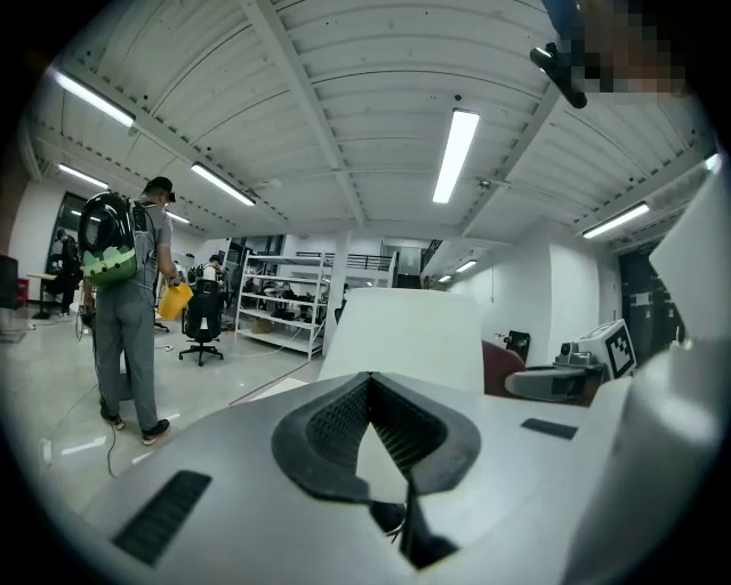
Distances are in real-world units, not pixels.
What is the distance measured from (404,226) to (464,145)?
2316mm

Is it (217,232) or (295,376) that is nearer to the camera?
(295,376)

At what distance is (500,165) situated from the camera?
1.476 meters

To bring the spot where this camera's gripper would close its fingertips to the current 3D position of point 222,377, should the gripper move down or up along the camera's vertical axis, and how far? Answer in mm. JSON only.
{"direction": "down", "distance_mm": 1070}

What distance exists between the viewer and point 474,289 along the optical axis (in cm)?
462.5

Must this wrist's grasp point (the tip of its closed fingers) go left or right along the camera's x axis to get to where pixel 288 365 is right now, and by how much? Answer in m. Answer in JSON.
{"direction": "left", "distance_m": 1.266}

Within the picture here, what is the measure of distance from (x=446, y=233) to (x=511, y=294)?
74.05 inches

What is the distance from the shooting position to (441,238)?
126.91 inches

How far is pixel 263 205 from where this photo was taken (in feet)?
9.958

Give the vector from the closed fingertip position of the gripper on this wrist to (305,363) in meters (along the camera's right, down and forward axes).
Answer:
(-1.030, 1.185, 2.556)

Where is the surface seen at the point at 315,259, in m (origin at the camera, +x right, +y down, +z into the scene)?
(-0.958, -0.573, 3.148)

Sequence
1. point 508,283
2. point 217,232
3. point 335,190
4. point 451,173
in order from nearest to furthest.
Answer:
point 451,173 → point 335,190 → point 508,283 → point 217,232

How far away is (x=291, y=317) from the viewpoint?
132.22 inches

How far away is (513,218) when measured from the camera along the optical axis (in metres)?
2.367

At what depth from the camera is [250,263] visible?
3.575 meters

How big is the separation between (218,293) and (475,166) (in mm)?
3805

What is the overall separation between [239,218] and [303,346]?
363.4cm

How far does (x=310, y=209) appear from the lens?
332.7 centimetres

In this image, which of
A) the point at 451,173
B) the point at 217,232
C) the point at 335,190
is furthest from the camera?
the point at 217,232

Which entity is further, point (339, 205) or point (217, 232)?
point (217, 232)

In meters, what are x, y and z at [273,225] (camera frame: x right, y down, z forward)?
(-2.333, -1.624, 3.867)

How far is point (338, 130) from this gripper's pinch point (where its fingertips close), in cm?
230.5

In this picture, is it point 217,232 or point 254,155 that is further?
point 217,232

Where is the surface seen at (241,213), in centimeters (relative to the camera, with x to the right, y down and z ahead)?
(-298.4, -184.6, 338.0)

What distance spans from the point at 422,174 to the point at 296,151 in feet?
5.587

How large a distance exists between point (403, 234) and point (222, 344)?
4.231 metres

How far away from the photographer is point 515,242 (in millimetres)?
2867
